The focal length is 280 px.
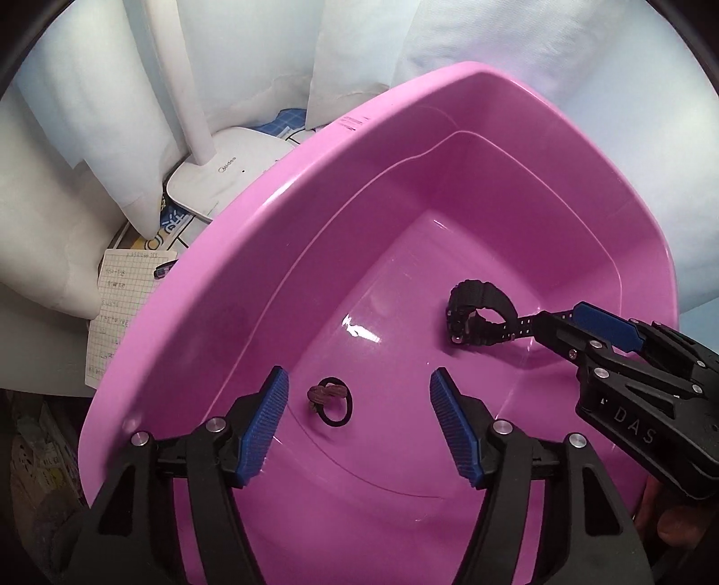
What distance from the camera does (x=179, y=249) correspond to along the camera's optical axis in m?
0.257

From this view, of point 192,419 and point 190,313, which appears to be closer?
point 190,313

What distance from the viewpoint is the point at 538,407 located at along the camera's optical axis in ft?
0.682

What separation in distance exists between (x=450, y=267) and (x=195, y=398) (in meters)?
0.267

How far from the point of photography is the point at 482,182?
0.756 ft

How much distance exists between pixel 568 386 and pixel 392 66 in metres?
0.382

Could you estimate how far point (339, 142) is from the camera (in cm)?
8.6

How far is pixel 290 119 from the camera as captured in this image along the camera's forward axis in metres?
0.325

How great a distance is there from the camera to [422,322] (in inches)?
10.50

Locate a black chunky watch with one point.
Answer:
[477,313]

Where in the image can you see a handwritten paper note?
[117, 311]

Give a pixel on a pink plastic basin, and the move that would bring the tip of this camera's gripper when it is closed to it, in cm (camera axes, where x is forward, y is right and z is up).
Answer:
(252, 252), offset (-4.9, -3.4, 5.0)

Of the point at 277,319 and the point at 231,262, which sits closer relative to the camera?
the point at 231,262

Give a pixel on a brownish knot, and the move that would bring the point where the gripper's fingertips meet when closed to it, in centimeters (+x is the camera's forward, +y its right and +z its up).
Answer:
[326, 394], offset (9.4, -2.8, -4.4)

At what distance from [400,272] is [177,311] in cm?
23.4

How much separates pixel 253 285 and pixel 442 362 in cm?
21.3

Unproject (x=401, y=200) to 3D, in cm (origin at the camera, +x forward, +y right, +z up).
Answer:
(19.9, 3.2, 7.7)

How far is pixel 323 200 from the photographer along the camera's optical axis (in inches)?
3.95

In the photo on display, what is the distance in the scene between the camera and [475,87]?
0.141 meters

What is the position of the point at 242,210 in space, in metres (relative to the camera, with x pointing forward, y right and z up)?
(0.074, -0.035, 0.028)

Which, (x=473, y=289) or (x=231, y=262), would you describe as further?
(x=473, y=289)
